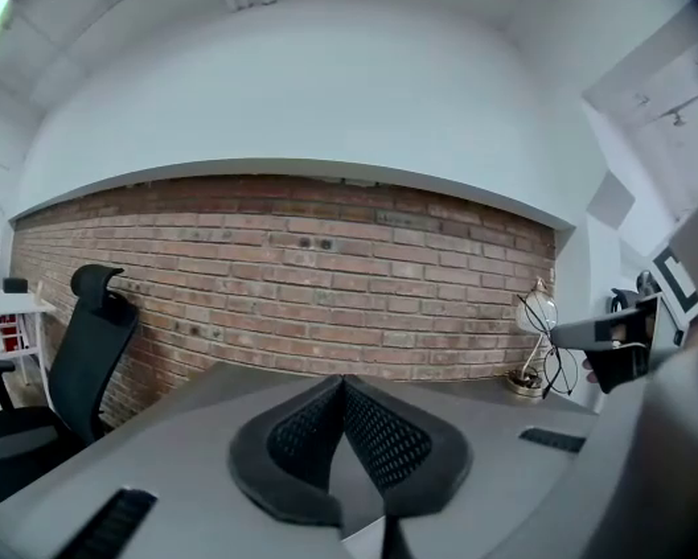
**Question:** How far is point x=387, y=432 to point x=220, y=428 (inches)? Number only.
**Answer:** 17.1

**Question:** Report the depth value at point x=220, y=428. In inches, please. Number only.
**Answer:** 12.0

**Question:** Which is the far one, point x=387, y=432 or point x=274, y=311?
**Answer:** point x=274, y=311

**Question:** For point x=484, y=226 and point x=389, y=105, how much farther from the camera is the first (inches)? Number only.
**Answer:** 6.0

